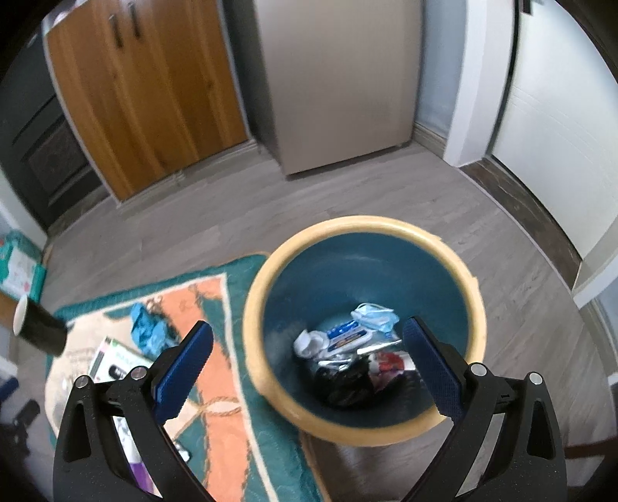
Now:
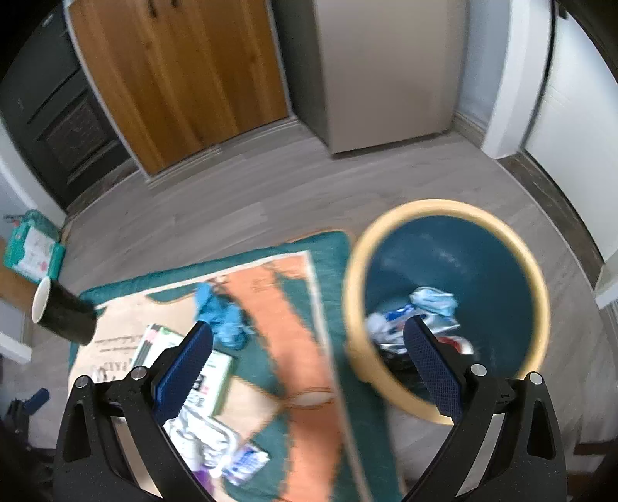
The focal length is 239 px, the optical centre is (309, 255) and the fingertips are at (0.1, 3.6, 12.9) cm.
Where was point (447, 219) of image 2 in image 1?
[366, 235]
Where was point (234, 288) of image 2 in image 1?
[167, 307]
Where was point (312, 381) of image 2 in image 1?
[223, 391]
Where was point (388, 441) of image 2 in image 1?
[295, 451]
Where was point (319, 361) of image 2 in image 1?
[228, 373]
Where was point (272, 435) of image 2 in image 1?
[193, 436]
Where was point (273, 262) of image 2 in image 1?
[196, 284]
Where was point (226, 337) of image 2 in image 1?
[154, 348]
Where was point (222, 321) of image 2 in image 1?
[150, 334]
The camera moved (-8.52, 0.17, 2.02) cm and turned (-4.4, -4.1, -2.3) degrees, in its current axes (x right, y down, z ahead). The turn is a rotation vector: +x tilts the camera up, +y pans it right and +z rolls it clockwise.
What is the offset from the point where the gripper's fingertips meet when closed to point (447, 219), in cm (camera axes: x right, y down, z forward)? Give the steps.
Same point in image 1: (366, 235)
Lens distortion: too large to triangulate
Estimated depth ≈ 27.2 cm
Right of the camera ≈ 18.2 cm
Down from the camera ≈ -4.8 cm
Offset = (right, down, depth) - fingertips = (18.2, -4.8, 27.2) - (0.1, 3.6, 12.9) = (18.1, -8.4, 14.3) cm
Between the fingers? no
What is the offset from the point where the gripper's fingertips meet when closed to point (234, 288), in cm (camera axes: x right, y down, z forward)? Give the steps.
Same point in image 1: (167, 307)
Lens distortion: too large to triangulate
Estimated depth ≈ 27.3 cm
Right of the camera ≈ -8.9 cm
Down from the camera ≈ 3.9 cm
Offset = (right, down, depth) - fingertips = (-8.9, 3.9, 27.3) - (0.1, 3.6, 12.9) = (-9.0, 0.3, 14.4) cm
Between the fingers? no
